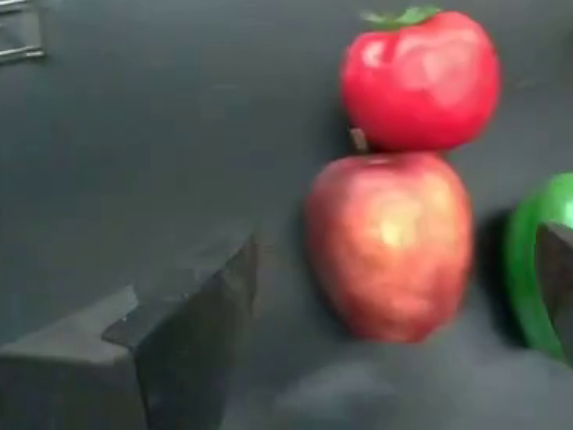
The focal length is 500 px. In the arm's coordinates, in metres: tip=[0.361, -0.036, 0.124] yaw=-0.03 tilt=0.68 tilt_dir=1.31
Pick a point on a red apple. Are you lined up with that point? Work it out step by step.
Red apple: pixel (388, 202)
Where the gripper would land if lowered vertically: (344, 272)
Offset right in the picture ≈ 0.014 m
Offset up in the picture ≈ 0.023 m
Picture right, in the arm's axes = (cos(yaw), sin(yaw)) = (cos(-0.03), sin(-0.03)) = (1.000, -0.030)
Picture up, in the arm's axes = (-sin(yaw), cos(yaw)) = (0.030, 1.000)
Move = offset right × picture right + offset up × picture up = 0.014 × (1.000, -0.030) + 0.023 × (0.030, 1.000) = (0.015, 0.023) m
Target = tip + move = (0.361, -0.036) + (0.015, 0.023) = (0.376, -0.013) m
Length of the move = √(0.015² + 0.023²) = 0.027 m
Lined up (within 0.02 m)? 0.027 ≥ 0.02, so no
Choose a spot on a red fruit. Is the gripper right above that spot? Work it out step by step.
Red fruit: pixel (420, 67)
Where the gripper would land if lowered vertically: (344, 272)
Offset right in the picture ≈ 0.029 m
Offset up in the picture ≈ 0.080 m
Picture right, in the arm's axes = (cos(yaw), sin(yaw)) = (cos(-0.03), sin(-0.03)) = (1.000, -0.030)
Picture up, in the arm's axes = (-sin(yaw), cos(yaw)) = (0.030, 1.000)
Move = offset right × picture right + offset up × picture up = 0.029 × (1.000, -0.030) + 0.080 × (0.030, 1.000) = (0.031, 0.079) m
Target = tip + move = (0.361, -0.036) + (0.031, 0.079) = (0.392, 0.043) m
Length of the move = √(0.031² + 0.079²) = 0.085 m
Lined up (within 0.02 m)? 0.085 ≥ 0.02, so no
